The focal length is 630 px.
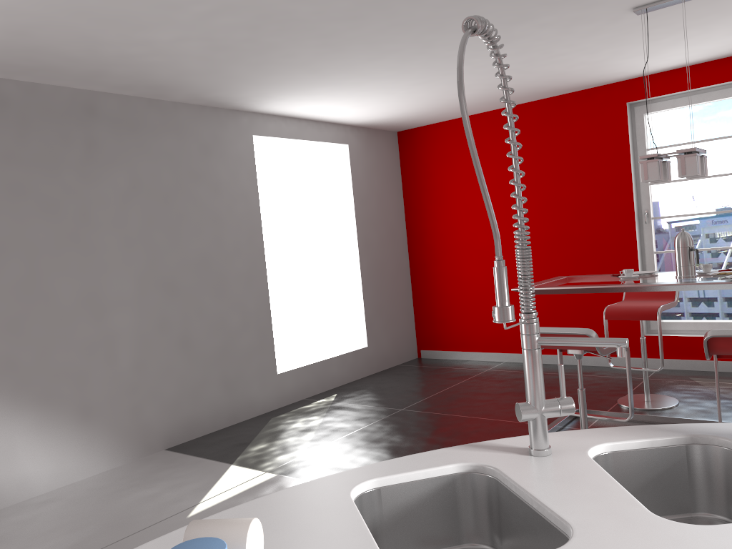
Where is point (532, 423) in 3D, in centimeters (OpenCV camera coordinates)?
(36, 32, 138)

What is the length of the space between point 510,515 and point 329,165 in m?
5.71

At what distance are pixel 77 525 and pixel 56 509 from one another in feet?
1.20

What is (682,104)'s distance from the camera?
5.49 metres

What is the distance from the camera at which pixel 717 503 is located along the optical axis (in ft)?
4.59

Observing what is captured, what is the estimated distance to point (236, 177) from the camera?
17.5 feet

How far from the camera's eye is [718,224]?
17.8 feet

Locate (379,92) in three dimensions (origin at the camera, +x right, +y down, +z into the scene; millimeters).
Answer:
(109, -1501, 5229)

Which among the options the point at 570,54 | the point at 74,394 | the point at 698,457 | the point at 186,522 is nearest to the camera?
the point at 698,457

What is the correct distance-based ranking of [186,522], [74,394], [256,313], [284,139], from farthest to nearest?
[284,139], [256,313], [74,394], [186,522]

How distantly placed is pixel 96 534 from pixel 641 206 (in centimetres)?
503

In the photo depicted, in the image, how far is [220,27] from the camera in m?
3.40

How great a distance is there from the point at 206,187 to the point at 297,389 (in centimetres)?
199

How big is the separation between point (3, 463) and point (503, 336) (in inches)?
182

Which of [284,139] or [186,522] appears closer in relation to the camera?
[186,522]

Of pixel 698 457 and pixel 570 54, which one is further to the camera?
pixel 570 54

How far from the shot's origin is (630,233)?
575 cm

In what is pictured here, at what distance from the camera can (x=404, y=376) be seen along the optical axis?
6.41 meters

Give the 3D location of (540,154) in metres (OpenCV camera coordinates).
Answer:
(1.71, -1.18, 6.20)

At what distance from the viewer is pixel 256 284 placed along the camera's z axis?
546 centimetres

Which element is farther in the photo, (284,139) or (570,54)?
(284,139)

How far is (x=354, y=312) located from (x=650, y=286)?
3627 millimetres

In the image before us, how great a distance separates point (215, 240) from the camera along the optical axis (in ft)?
16.8
